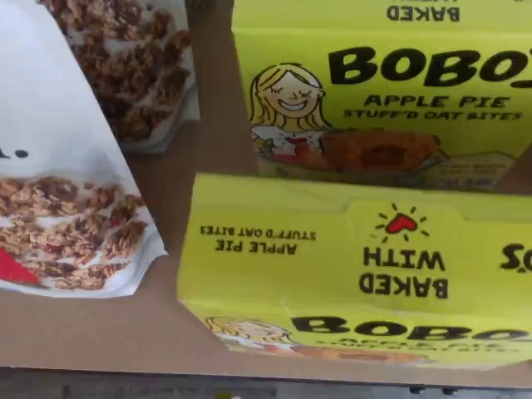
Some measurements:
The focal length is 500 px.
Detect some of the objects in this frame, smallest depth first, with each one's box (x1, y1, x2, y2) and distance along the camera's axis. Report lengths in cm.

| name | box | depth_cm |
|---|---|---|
| yellow-green snack box | [178, 175, 532, 369] | 17.2 |
| yellow-green snack box | [233, 0, 532, 190] | 23.6 |
| white granola bag | [0, 0, 165, 298] | 24.0 |
| white granola bag | [36, 0, 199, 153] | 27.9 |

